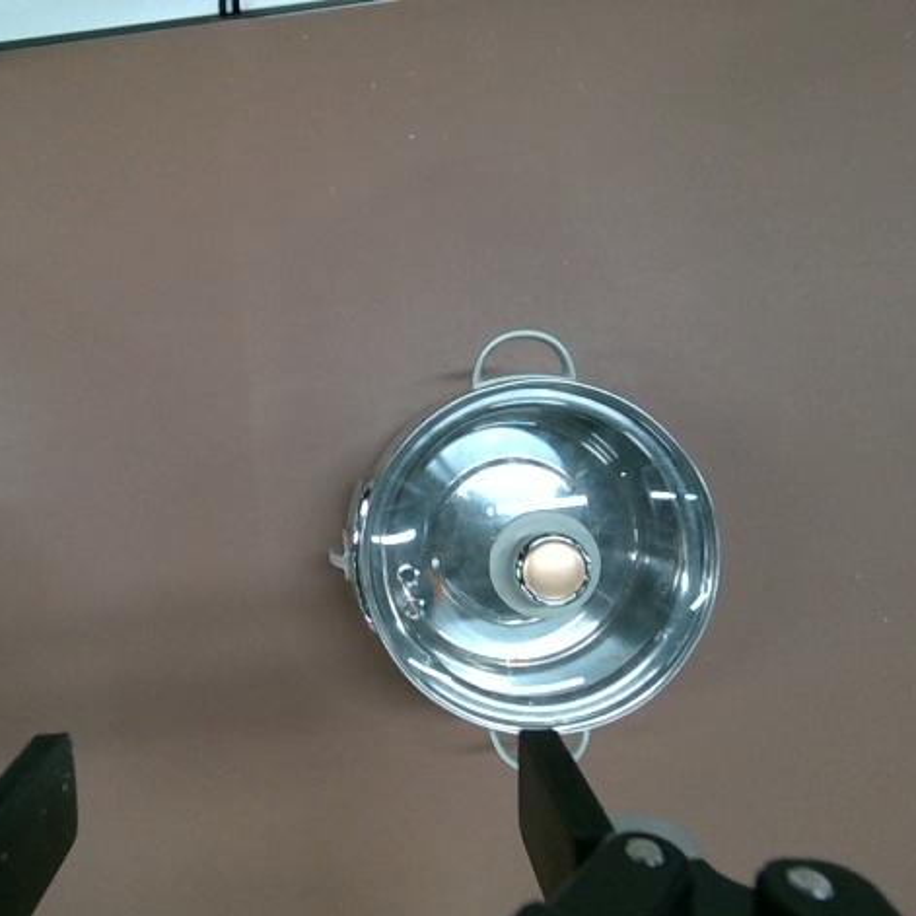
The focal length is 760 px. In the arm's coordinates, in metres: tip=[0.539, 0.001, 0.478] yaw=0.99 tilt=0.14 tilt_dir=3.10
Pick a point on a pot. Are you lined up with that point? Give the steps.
Pot: pixel (529, 555)
Spot straight below the gripper: (366, 555)
Offset right in the image ≈ 0.105 m
Offset up in the image ≈ 0.006 m
Image right, in the arm's axes = (cos(yaw), sin(yaw)) = (cos(0.99), sin(0.99)) = (0.549, 0.836)
Image up, in the arm's axes = (-sin(yaw), cos(yaw)) = (-0.836, 0.549)
Move = offset right * image right + offset up * image up = 0.105 * (0.549, 0.836) + 0.006 * (-0.836, 0.549) = (0.053, 0.091) m
Goal = tip + move = (0.539, 0.001) + (0.053, 0.091) = (0.592, 0.092) m
Length of the move = sqrt(0.053^2 + 0.091^2) = 0.105 m
Lined up (within 0.02 m)? 0.105 >= 0.02, so no
